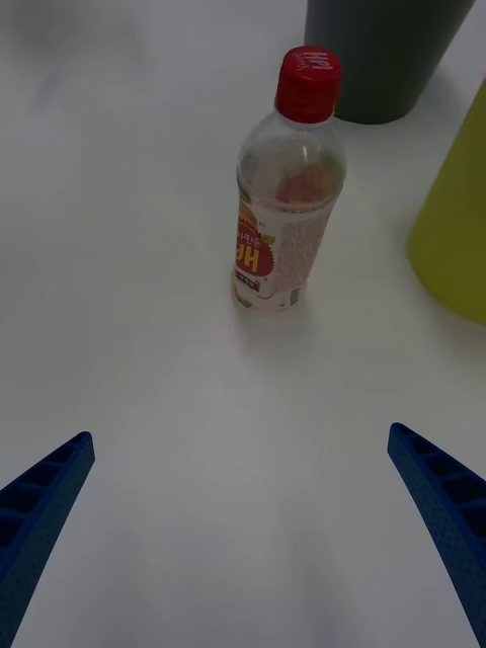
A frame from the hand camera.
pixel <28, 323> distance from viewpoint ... 0.335m
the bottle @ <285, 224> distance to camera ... 0.247m
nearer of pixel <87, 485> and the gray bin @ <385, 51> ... pixel <87, 485>
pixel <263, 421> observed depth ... 0.315m
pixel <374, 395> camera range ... 0.333m
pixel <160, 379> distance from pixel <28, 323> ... 0.124m
